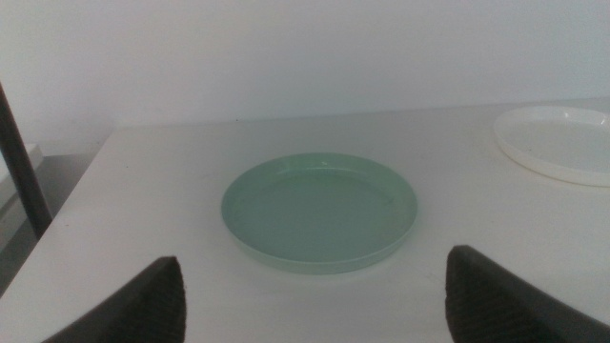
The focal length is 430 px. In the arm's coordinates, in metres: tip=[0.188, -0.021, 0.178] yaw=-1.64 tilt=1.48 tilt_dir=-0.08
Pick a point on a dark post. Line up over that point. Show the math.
Dark post: at (11, 143)
Where the gripper would land: below the picture
Gap right in the picture ≈ -0.263 m
Gap up in the picture ≈ 0.266 m
Picture right, in the arm's axes = (cos(yaw), sin(yaw)) = (cos(-1.64), sin(-1.64)) = (-0.069, -0.998)
Picture up, in the arm's axes = (-sin(yaw), cos(yaw)) = (0.998, -0.069)
Move = gap right × picture right + gap up × picture up = -0.263 × (-0.069, -0.998) + 0.266 × (0.998, -0.069) = (0.284, 0.244) m
Goal = tip + move = (0.188, -0.021) + (0.284, 0.244) = (0.472, 0.223) m
Distance to move = √(0.284² + 0.244²) = 0.374 m
Already lined up (within 0.02 m)? 0.374 ≥ 0.02, so no
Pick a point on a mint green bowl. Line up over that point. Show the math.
Mint green bowl: at (320, 208)
Where the gripper would land: below the picture
Gap right in the picture ≈ 0.012 m
Gap up in the picture ≈ 0.269 m
Picture right, in the arm's axes = (cos(yaw), sin(yaw)) = (cos(-1.64), sin(-1.64)) = (-0.069, -0.998)
Picture up, in the arm's axes = (-sin(yaw), cos(yaw)) = (0.998, -0.069)
Move = gap right × picture right + gap up × picture up = 0.012 × (-0.069, -0.998) + 0.269 × (0.998, -0.069) = (0.268, -0.031) m
Goal = tip + move = (0.188, -0.021) + (0.268, -0.031) = (0.456, -0.052) m
Distance to move = √(0.268² + (-0.031)²) = 0.270 m
Already lined up (within 0.02 m)? 0.270 ≥ 0.02, so no
